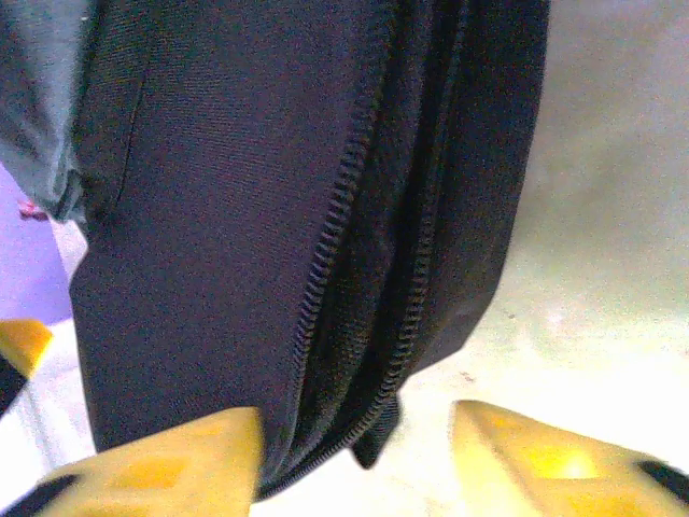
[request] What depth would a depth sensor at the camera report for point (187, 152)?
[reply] 15.7 centimetres or so.
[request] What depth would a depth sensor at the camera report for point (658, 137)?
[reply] 9.8 centimetres or so.
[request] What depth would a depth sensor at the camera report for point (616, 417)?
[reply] 11.9 centimetres or so.
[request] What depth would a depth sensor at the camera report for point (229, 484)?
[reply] 7.3 centimetres or so.
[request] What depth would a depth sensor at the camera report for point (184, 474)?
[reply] 6.6 centimetres or so.
